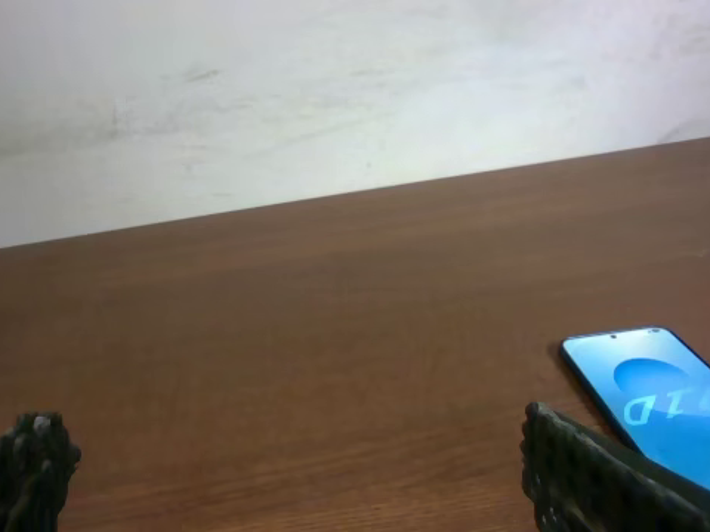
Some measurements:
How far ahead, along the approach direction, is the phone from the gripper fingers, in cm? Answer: 13.6 cm
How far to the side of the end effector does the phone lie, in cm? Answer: right: 21.7 cm
